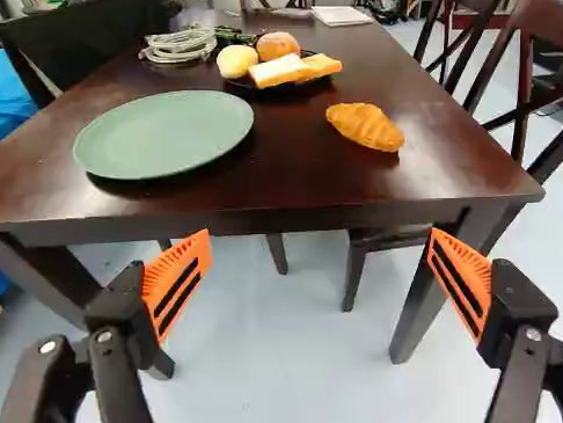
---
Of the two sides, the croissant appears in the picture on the right.
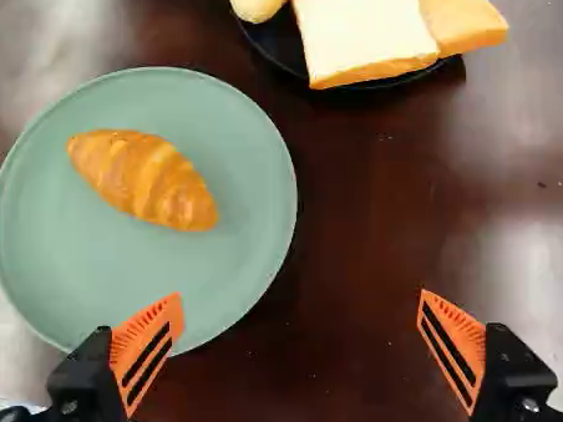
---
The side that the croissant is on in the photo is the left.
